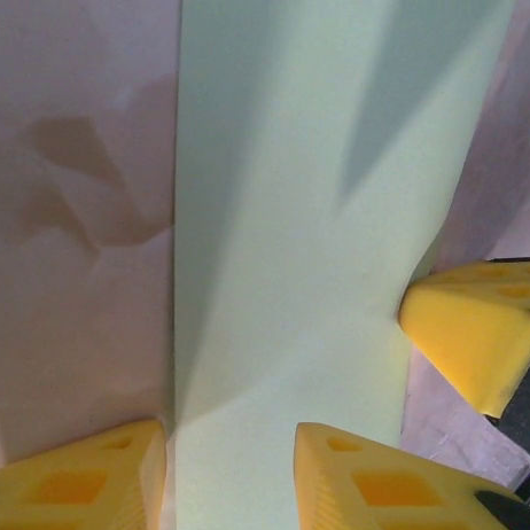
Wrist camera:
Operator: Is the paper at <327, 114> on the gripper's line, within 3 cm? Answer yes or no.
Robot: no
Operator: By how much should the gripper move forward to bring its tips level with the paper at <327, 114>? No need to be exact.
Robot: 0.03 m
